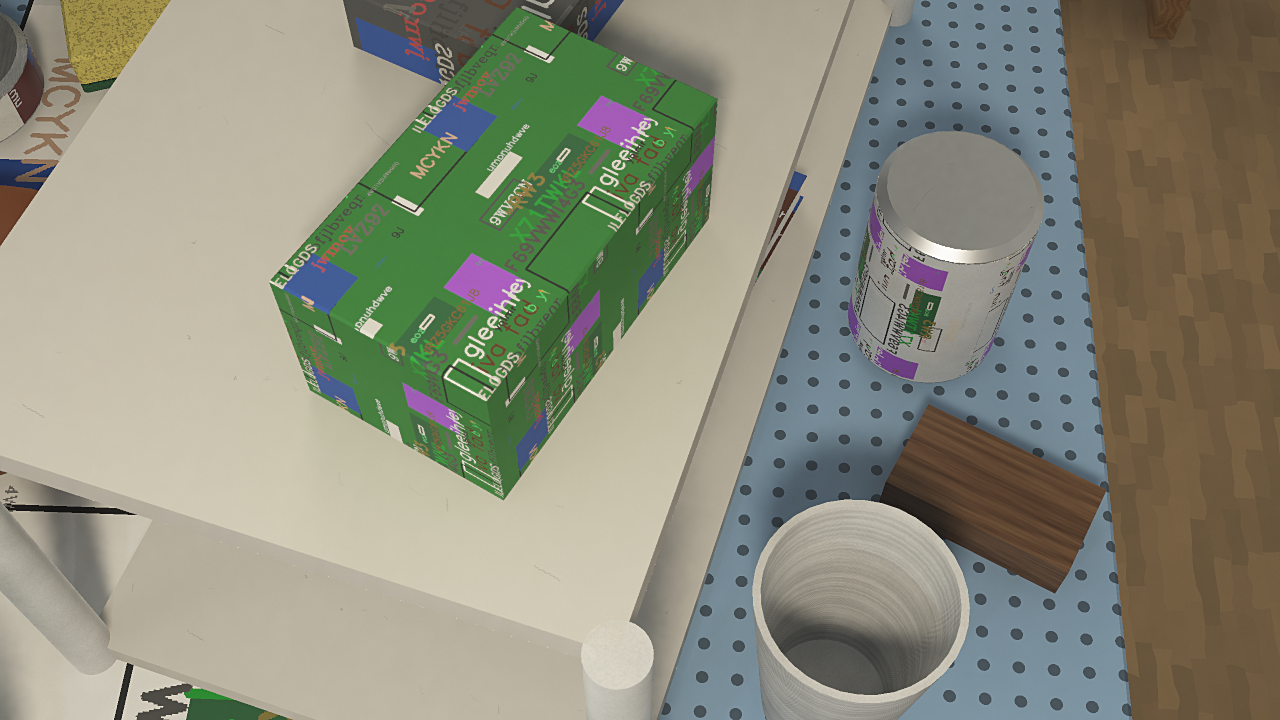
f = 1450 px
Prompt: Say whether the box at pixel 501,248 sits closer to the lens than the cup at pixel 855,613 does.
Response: yep

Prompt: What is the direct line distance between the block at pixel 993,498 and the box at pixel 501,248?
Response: about 326 mm

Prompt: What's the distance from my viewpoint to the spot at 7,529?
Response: about 526 mm

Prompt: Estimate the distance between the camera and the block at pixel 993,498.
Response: about 656 mm

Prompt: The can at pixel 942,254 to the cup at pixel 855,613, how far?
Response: about 158 mm

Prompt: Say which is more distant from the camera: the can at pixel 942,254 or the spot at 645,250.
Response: the can at pixel 942,254

